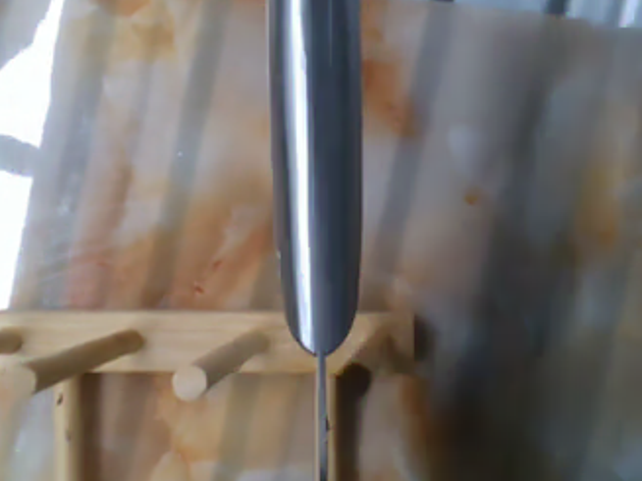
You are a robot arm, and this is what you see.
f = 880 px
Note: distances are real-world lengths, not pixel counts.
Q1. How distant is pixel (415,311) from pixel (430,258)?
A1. 20 millimetres

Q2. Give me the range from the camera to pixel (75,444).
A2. 324 millimetres

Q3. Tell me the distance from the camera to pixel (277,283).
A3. 320 millimetres

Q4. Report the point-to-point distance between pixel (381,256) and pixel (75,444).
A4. 131 millimetres

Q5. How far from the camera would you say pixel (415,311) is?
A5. 314 millimetres

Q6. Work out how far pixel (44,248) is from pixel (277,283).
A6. 88 millimetres

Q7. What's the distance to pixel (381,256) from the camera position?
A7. 315 millimetres

